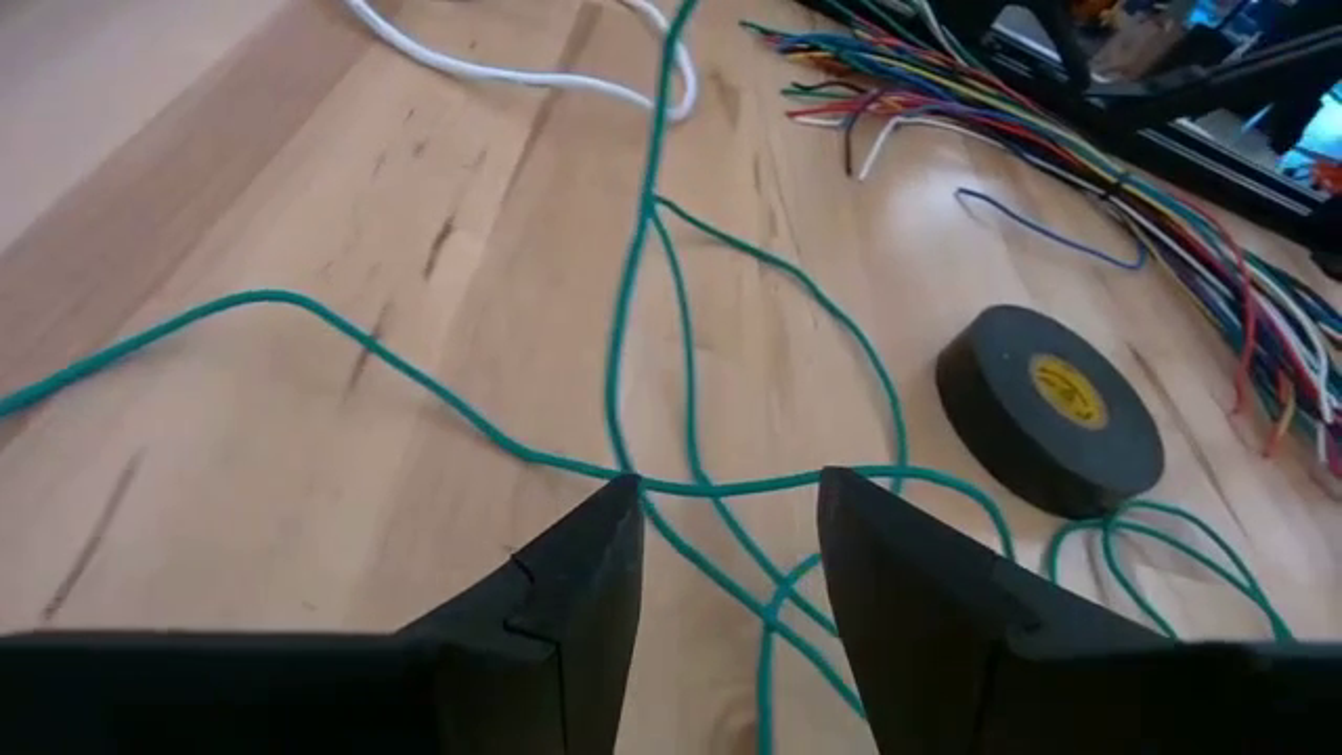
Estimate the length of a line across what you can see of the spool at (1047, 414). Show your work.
Real span ≈ 7.0 cm
Edges: (964, 332), (1129, 496)
Span in pixels = √((1129 − 964)² + (496 − 332)²) = 233 px
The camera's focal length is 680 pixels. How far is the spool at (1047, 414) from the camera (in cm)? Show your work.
Depth = focal length × real span ÷ span in pixels = 680 × 7.0 ÷ 233 = 20.4 cm
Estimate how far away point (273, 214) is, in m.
0.17
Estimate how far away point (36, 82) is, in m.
0.17
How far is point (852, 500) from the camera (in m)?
0.09
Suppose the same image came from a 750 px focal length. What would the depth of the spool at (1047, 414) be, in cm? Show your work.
Depth = focal length × real span ÷ span in pixels = 750 × 7.0 ÷ 233 = 22.5 cm
